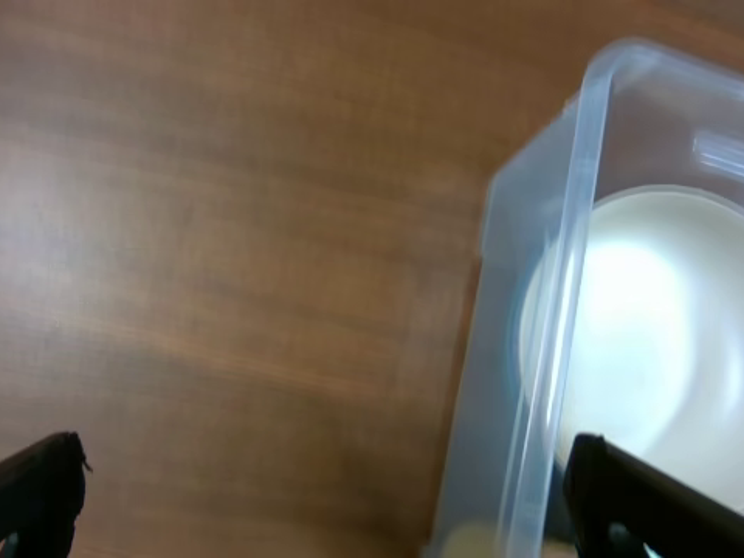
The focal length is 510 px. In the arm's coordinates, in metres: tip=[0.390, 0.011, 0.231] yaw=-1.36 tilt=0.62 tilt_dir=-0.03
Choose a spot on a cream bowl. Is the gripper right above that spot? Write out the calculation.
Cream bowl: pixel (676, 341)
Spot straight below the gripper: (263, 383)
Gap right in the image ≈ 0.284 m
Gap up in the image ≈ 0.030 m
Image right, in the arm's axes = (cos(yaw), sin(yaw)) = (cos(-1.36), sin(-1.36)) = (0.209, -0.978)
Image up, in the arm's axes = (-sin(yaw), cos(yaw)) = (0.978, 0.209)
Move = gap right * image right + gap up * image up = 0.284 * (0.209, -0.978) + 0.030 * (0.978, 0.209) = (0.089, -0.271) m
Target = tip + move = (0.390, 0.011) + (0.089, -0.271) = (0.479, -0.260) m
Length of the move = sqrt(0.089^2 + (-0.271)^2) = 0.285 m
Lined up (within 0.02 m)? 0.285 >= 0.02, so no
